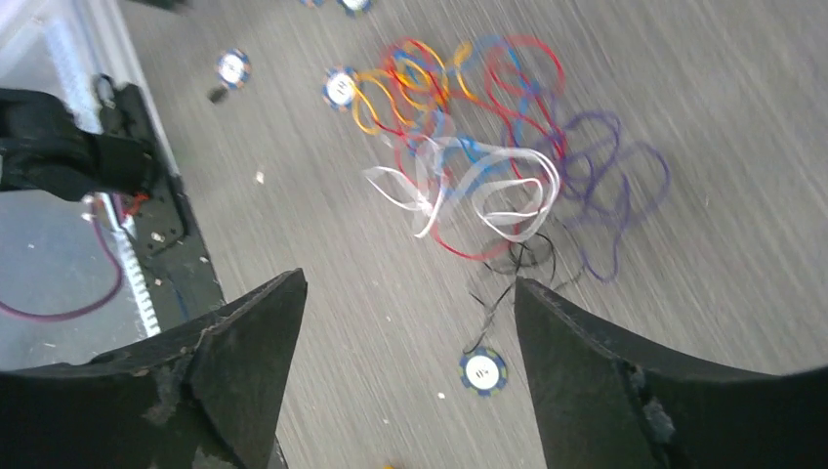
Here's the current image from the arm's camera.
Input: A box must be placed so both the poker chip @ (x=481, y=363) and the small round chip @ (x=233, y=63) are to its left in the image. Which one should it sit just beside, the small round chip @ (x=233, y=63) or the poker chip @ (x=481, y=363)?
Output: The poker chip.
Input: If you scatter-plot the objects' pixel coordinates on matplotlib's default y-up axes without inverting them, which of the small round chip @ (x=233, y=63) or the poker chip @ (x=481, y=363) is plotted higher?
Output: The poker chip.
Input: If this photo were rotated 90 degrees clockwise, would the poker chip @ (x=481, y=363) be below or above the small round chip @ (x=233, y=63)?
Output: Below.
